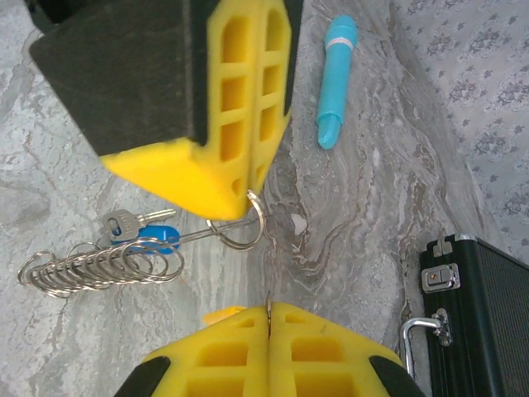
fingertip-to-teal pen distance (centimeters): 36.9
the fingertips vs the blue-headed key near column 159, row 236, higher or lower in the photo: lower
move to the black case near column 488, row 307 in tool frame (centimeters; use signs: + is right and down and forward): (21.1, 15.0, 16.0)
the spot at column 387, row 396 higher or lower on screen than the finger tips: lower
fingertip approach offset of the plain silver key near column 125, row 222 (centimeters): 12.9
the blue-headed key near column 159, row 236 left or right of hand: left
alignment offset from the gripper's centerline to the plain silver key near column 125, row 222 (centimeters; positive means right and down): (-10.0, 4.0)
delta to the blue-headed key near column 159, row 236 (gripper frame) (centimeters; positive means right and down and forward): (-7.5, 4.8, 12.3)
